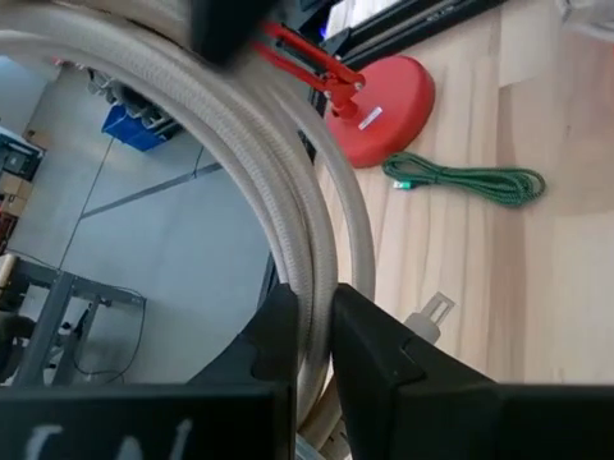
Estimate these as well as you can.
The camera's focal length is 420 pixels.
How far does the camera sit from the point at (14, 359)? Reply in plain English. The point at (14, 359) has a depth from the camera of 255.7 centimeters.
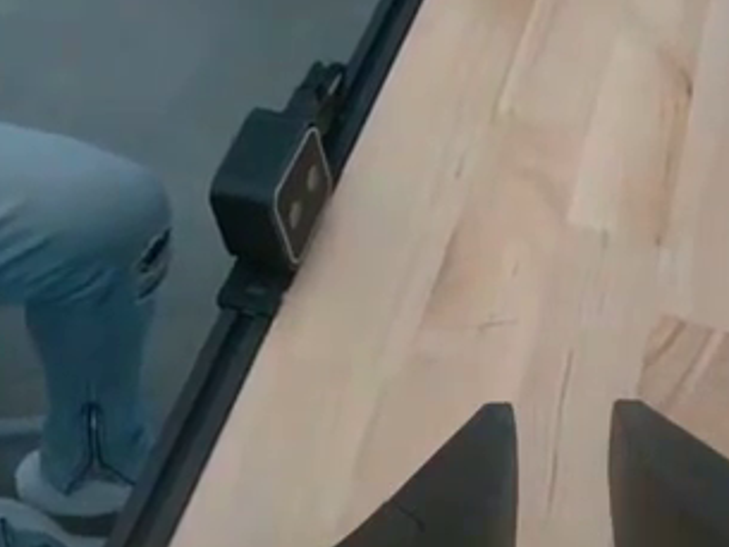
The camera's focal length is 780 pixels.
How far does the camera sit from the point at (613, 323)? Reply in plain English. The point at (613, 323) has a depth from the camera of 31.4 centimeters.
